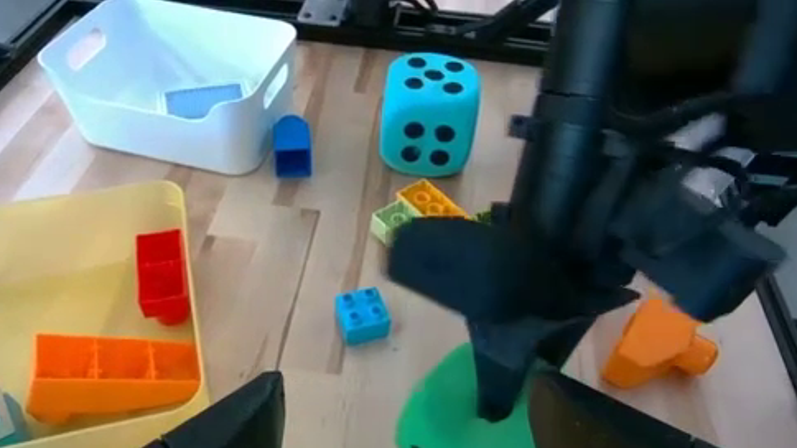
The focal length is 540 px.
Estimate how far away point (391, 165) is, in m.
0.490
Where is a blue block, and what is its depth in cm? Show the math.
Position in the image: (364, 318)
Opposite edges: (356, 290), (369, 339)
Apparent size = sqrt((369 - 356)^2 + (339 - 290)^2) = 51 px
Real size ≈ 3.7 cm
Depth = focal length * real size / apparent size = 540 * 3.7 / 51 = 39.2 cm
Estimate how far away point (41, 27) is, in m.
0.611
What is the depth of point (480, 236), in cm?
21.7
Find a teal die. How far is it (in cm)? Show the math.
Position in the image: (430, 111)
Opposite edges: (382, 109), (477, 121)
Apparent size = sqrt((477 - 382)^2 + (121 - 109)^2) = 96 px
Real size ≈ 8.0 cm
Depth = focal length * real size / apparent size = 540 * 8.0 / 96 = 45.0 cm
